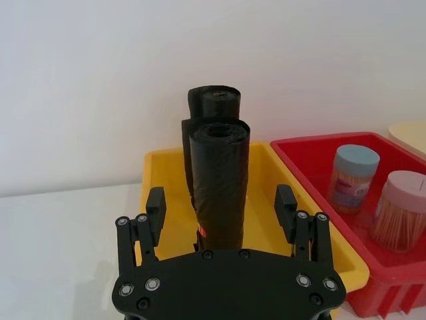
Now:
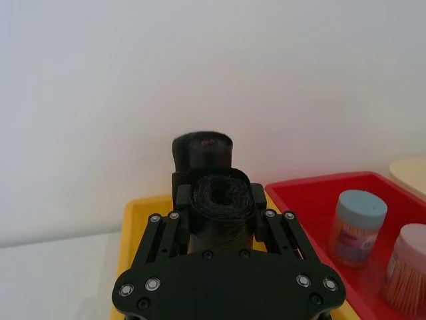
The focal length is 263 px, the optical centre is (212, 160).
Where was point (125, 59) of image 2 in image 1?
[146, 19]
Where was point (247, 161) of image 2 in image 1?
[256, 119]
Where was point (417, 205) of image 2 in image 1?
[409, 160]
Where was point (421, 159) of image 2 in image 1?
[421, 121]
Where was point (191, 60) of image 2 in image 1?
[206, 20]
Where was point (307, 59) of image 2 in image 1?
[315, 21]
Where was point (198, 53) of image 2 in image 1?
[212, 14]
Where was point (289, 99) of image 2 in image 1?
[296, 60]
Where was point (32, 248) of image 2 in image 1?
[65, 192]
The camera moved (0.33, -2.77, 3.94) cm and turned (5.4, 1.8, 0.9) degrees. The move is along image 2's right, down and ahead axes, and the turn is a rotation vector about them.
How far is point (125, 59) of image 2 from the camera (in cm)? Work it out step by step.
Same point in image 1: (146, 19)
Lens distortion: small
Corrected for the turn = (146, 19) rotated by (-5.4, -1.8, -0.9) degrees = (138, 50)
Disparity in x = 138 - 125 = 13 px
Pixels from centre = 138 - 212 = -74 px
Depth = (focal length · move right - pixels from centre · move ahead) / disparity = (263 · 0.33 - (-74) · 3.94) / 13 = (86.79 - (-291.56)) / 13 = 378.35 / 13 = 29.1 cm
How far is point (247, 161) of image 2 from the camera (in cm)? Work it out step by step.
Same point in image 1: (256, 119)
Lens distortion: small
Corrected for the turn = (256, 119) rotated by (-5.4, -1.8, -0.9) degrees = (247, 144)
Disparity in y = 144 - 161 = -17 px
Pixels from centre = 144 - 160 = -16 px
Depth = (focal length · move down - pixels from centre · move ahead) / disparity = (263 · (-2.77) - (-16) · 3.94) / (-17) = (-728.51 - (-63.04)) / (-17) = -665.47 / (-17) = 39.1 cm
